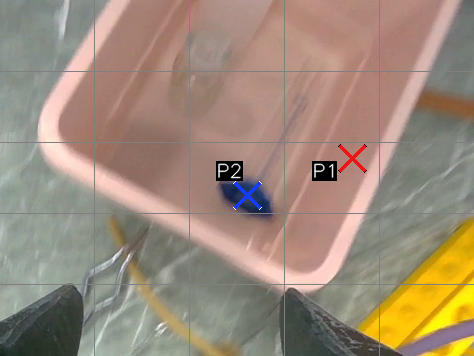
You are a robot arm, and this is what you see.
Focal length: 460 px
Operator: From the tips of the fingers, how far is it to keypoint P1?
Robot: The distance separating keypoint P1 from the fingertips is 24.8 cm.
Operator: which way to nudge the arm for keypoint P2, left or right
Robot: Relative to my fingers, keypoint P2 is on my right.
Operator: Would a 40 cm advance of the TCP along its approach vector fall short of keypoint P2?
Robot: Nope
